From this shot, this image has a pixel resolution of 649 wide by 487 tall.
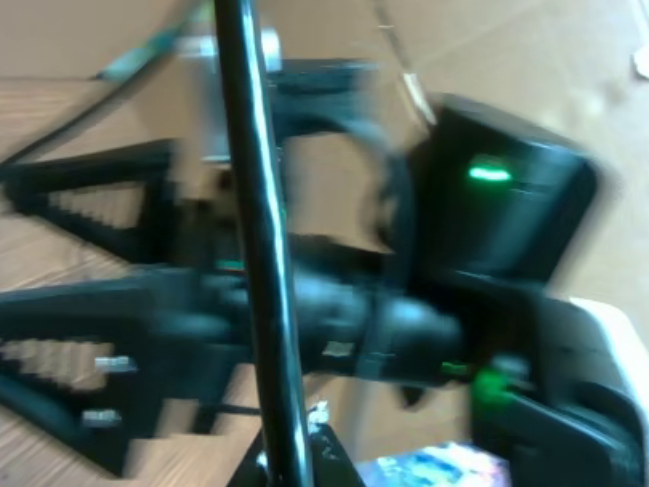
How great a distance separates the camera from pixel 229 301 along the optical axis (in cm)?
15.2

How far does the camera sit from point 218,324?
14.9cm

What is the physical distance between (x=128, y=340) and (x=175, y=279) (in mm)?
23

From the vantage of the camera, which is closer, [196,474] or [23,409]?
[23,409]

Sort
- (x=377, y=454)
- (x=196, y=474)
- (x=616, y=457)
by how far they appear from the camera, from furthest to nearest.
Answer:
(x=377, y=454) > (x=196, y=474) > (x=616, y=457)

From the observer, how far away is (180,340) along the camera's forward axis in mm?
135

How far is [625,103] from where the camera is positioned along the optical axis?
28.14 inches

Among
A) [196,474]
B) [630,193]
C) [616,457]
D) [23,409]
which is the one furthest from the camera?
[630,193]

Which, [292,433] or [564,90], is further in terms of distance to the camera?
[564,90]

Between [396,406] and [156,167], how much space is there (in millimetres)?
797

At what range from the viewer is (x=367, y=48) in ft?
2.557

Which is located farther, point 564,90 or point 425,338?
point 564,90

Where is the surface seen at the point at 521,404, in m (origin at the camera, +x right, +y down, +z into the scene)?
(0.072, 0.059, 0.192)

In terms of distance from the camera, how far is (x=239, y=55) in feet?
0.225

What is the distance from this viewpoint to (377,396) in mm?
932

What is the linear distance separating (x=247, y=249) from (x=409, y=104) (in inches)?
29.89

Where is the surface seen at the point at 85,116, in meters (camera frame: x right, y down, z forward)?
(-0.363, -0.194, 0.781)

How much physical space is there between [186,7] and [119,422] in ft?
2.432

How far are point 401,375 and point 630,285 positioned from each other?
0.703m

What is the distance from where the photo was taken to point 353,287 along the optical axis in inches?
7.92

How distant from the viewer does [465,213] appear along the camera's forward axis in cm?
19.1

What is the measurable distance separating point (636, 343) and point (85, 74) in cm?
94.2

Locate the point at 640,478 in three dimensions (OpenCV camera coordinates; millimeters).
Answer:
(117, 87, 193)
